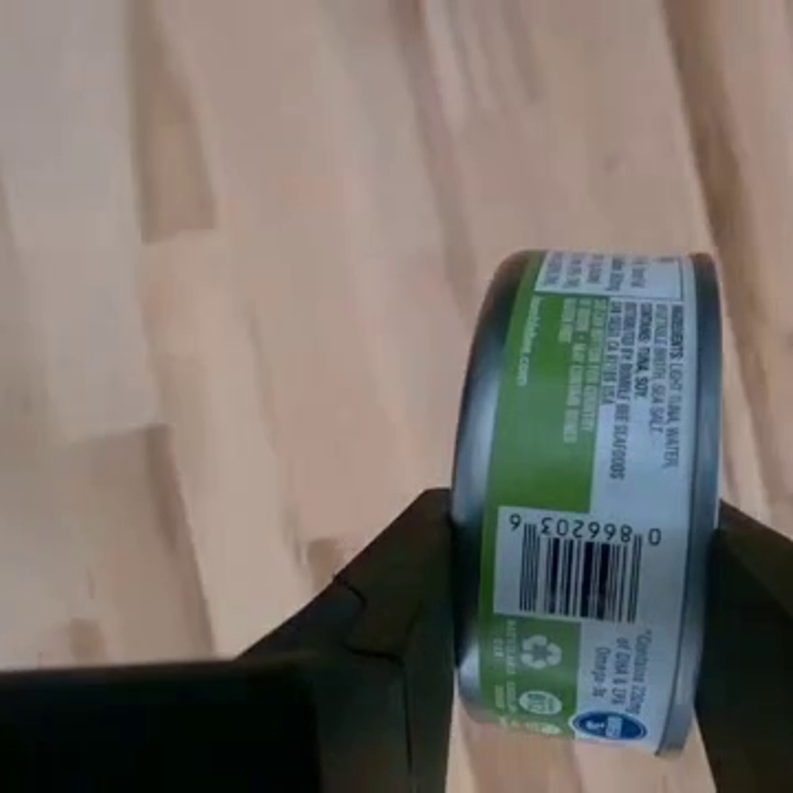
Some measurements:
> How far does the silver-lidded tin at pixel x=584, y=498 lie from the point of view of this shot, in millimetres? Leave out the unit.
87
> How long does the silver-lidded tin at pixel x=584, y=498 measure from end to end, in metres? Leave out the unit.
0.067
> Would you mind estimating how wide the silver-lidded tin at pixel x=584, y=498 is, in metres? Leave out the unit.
0.033
